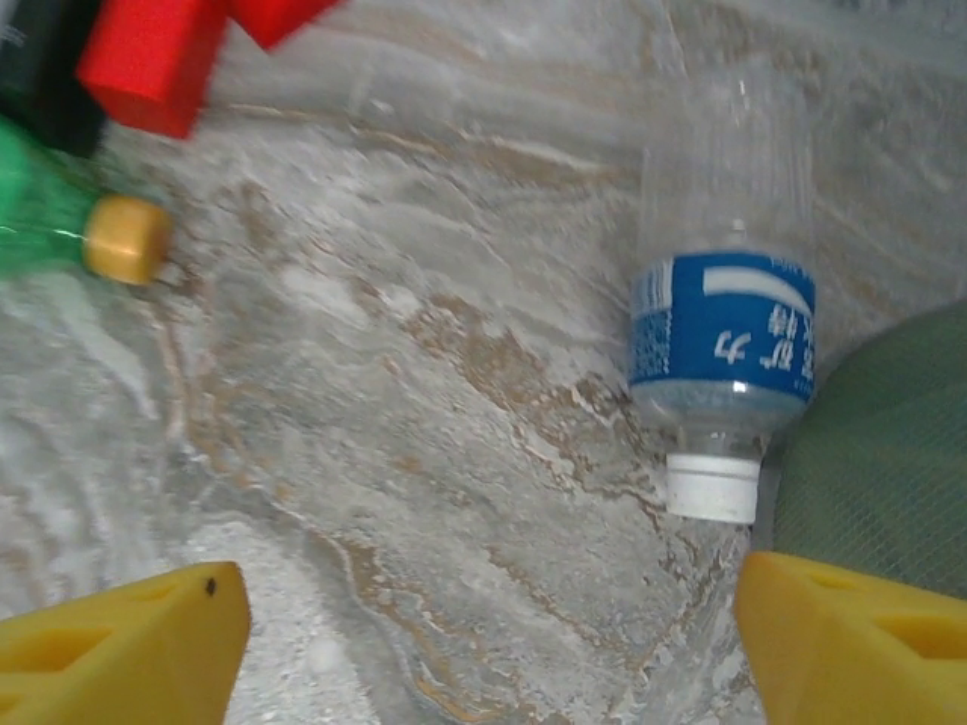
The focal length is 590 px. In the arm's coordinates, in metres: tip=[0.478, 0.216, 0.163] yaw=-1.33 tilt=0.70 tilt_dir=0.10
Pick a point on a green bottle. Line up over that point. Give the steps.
Green bottle: pixel (58, 218)
Where the gripper would land: (449, 544)
Gap right in the picture ≈ -0.134 m
Gap up in the picture ≈ 0.109 m
Picture right, in the arm's axes = (cos(yaw), sin(yaw)) = (cos(-1.33), sin(-1.33)) = (0.238, -0.971)
Picture up, in the arm's axes = (-sin(yaw), cos(yaw)) = (0.971, 0.238)
Move = gap right × picture right + gap up × picture up = -0.134 × (0.238, -0.971) + 0.109 × (0.971, 0.238) = (0.074, 0.156) m
Goal = tip + move = (0.478, 0.216) + (0.074, 0.156) = (0.552, 0.372) m
Length of the move = √(0.074² + 0.156²) = 0.173 m
Lined up already (within 0.02 m)? 0.173 ≥ 0.02, so no
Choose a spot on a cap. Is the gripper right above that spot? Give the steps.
Cap: pixel (710, 487)
Where the gripper would land: (449, 544)
Gap right in the picture ≈ 0.086 m
Gap up in the picture ≈ 0.018 m
Picture right, in the arm's axes = (cos(yaw), sin(yaw)) = (cos(-1.33), sin(-1.33)) = (0.238, -0.971)
Picture up, in the arm's axes = (-sin(yaw), cos(yaw)) = (0.971, 0.238)
Move = gap right × picture right + gap up × picture up = 0.086 × (0.238, -0.971) + 0.018 × (0.971, 0.238) = (0.038, -0.079) m
Goal = tip + move = (0.478, 0.216) + (0.038, -0.079) = (0.516, 0.137) m
Length of the move = √(0.038² + (-0.079)²) = 0.088 m
Lined up (within 0.02 m)? 0.088 ≥ 0.02, so no
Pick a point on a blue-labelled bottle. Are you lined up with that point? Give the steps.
Blue-labelled bottle: pixel (722, 293)
Where the gripper would land: (449, 544)
Gap right in the picture ≈ 0.085 m
Gap up in the picture ≈ 0.079 m
Picture right, in the arm's axes = (cos(yaw), sin(yaw)) = (cos(-1.33), sin(-1.33)) = (0.238, -0.971)
Picture up, in the arm's axes = (-sin(yaw), cos(yaw)) = (0.971, 0.238)
Move = gap right × picture right + gap up × picture up = 0.085 × (0.238, -0.971) + 0.079 × (0.971, 0.238) = (0.097, -0.064) m
Goal = tip + move = (0.478, 0.216) + (0.097, -0.064) = (0.575, 0.152) m
Length of the move = √(0.097² + (-0.064)²) = 0.116 m
Lined up (within 0.02 m)? 0.116 ≥ 0.02, so no
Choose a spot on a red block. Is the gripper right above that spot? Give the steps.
Red block: pixel (145, 67)
Where the gripper would land: (449, 544)
Gap right in the picture ≈ -0.113 m
Gap up in the picture ≈ 0.171 m
Picture right, in the arm's axes = (cos(yaw), sin(yaw)) = (cos(-1.33), sin(-1.33)) = (0.238, -0.971)
Picture up, in the arm's axes = (-sin(yaw), cos(yaw)) = (0.971, 0.238)
Move = gap right × picture right + gap up × picture up = -0.113 × (0.238, -0.971) + 0.171 × (0.971, 0.238) = (0.139, 0.150) m
Goal = tip + move = (0.478, 0.216) + (0.139, 0.150) = (0.617, 0.366) m
Length of the move = √(0.139² + 0.150²) = 0.205 m
Lined up (within 0.02 m)? 0.205 ≥ 0.02, so no
